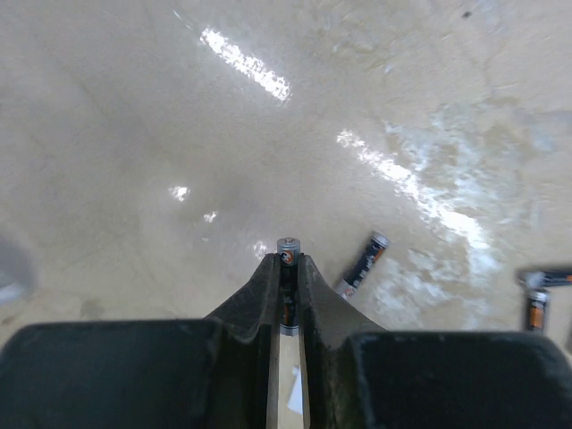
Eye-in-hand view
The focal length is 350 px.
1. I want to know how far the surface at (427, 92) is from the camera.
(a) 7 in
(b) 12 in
(a)
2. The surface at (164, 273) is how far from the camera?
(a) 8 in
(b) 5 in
(a)
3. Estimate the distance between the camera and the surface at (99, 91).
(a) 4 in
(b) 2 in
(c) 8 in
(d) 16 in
(c)
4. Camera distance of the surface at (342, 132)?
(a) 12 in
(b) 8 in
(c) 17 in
(b)
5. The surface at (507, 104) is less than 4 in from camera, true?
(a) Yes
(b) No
(b)
